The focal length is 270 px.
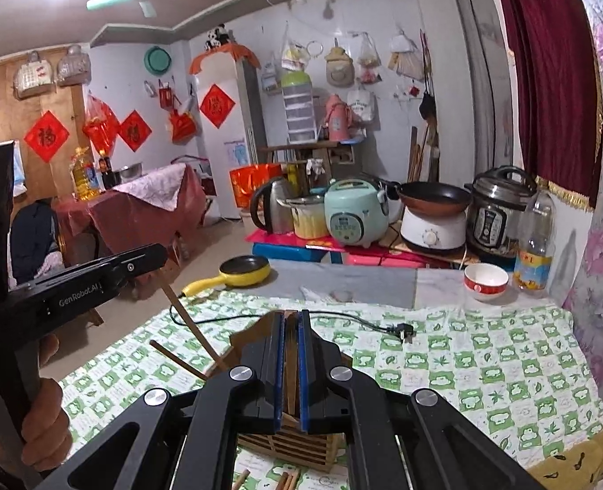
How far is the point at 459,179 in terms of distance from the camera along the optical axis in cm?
189.1

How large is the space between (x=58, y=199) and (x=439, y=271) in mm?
2507

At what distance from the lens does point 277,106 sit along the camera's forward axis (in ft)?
7.829

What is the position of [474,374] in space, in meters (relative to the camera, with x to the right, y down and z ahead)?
(0.288, 0.211, 0.350)

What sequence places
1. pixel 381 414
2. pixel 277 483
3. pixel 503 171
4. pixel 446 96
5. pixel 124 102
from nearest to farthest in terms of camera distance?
pixel 381 414 < pixel 277 483 < pixel 503 171 < pixel 446 96 < pixel 124 102

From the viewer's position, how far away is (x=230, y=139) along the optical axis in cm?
236.6

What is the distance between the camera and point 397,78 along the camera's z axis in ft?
6.176

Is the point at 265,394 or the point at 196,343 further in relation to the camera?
the point at 196,343

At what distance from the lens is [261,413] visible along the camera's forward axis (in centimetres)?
6.5

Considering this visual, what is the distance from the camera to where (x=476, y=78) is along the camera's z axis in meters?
1.474

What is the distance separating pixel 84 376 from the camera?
1.226 feet

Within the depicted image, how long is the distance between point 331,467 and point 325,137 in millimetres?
2165

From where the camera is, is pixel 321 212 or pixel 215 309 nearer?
pixel 215 309

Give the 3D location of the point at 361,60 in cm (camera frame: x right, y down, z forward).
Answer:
(52.6, -157.4, 191.8)

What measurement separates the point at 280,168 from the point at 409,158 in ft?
3.669

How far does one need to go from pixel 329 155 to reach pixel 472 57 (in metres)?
1.471

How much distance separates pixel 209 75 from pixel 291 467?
277.8 centimetres

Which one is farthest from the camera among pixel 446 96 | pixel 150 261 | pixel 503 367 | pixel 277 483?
pixel 446 96

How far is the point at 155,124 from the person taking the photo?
2.415 m

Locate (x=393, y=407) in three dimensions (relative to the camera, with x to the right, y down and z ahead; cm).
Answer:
(2.7, 4.7, 6.6)

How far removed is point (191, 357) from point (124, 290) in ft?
5.570

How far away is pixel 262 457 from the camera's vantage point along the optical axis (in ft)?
0.892

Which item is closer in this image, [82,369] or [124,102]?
[82,369]
